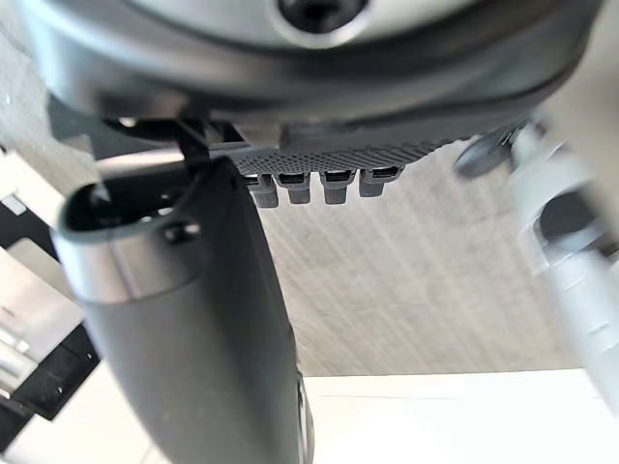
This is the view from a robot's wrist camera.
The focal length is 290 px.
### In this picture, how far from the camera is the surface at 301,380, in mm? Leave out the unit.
103

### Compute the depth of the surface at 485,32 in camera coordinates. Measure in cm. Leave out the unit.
4.1

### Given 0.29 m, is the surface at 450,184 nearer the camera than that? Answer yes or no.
no

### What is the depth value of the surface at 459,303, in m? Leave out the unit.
0.947

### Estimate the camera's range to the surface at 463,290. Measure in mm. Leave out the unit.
912

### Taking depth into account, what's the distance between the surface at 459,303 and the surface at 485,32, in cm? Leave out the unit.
103.7

